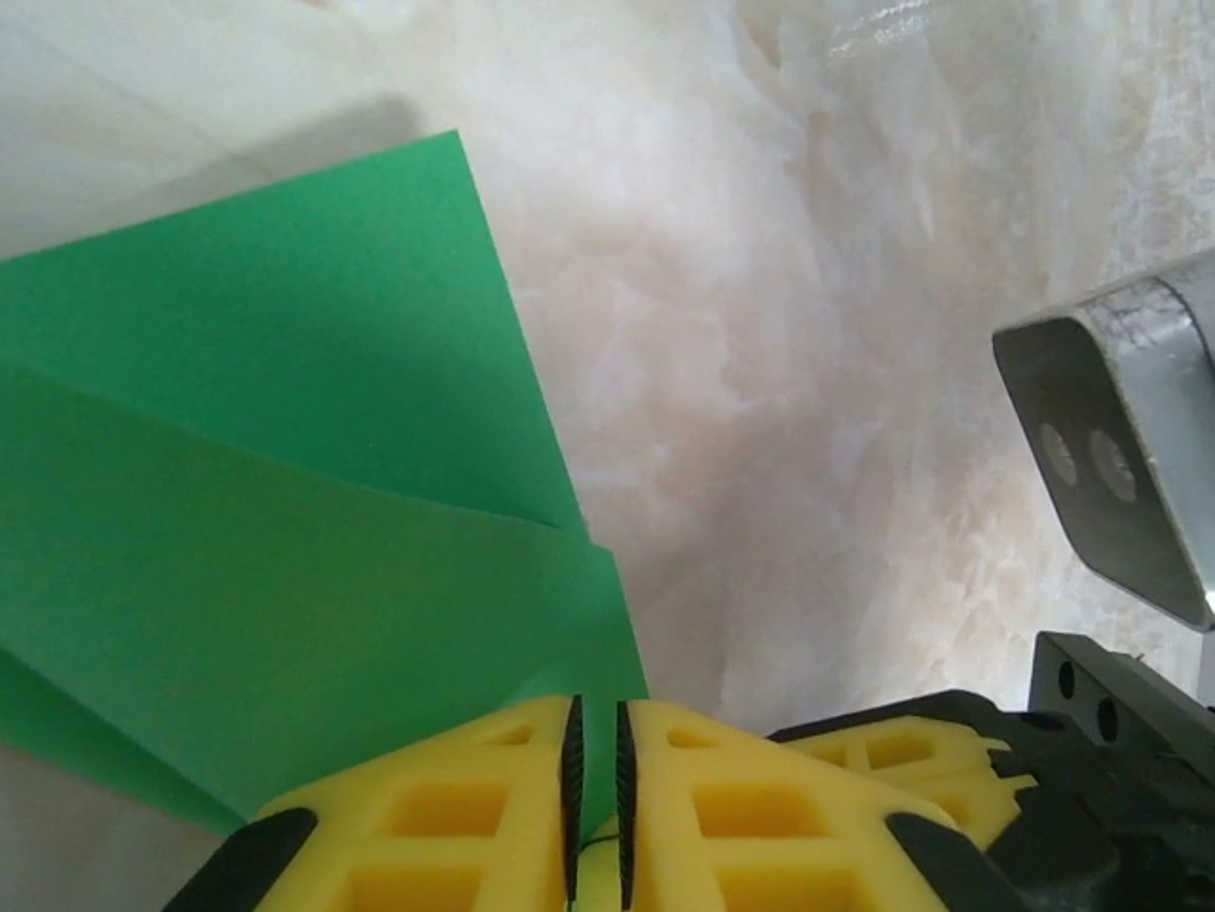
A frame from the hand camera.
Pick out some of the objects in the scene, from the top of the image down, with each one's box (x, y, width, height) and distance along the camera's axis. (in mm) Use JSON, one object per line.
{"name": "green folded paper", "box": [0, 135, 645, 693], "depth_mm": 72}
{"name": "metal block", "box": [993, 253, 222, 378], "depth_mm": 85}

